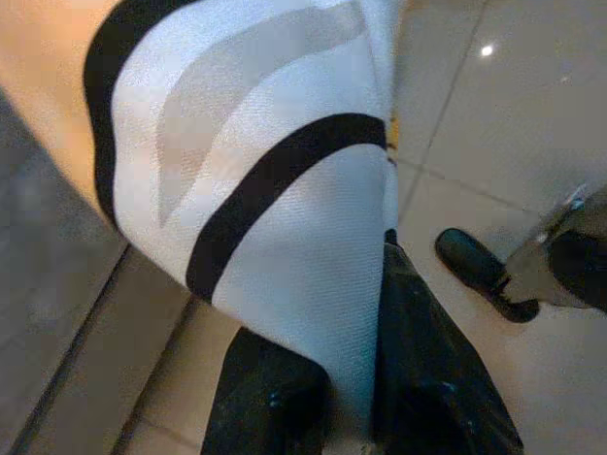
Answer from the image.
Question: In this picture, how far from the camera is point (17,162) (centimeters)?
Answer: 24.8

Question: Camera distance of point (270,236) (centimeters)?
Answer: 6.0

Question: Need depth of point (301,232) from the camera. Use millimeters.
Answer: 60

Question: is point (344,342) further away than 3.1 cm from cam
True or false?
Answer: True.

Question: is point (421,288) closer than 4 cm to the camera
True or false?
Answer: False.

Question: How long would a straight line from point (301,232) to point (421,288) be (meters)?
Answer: 0.025

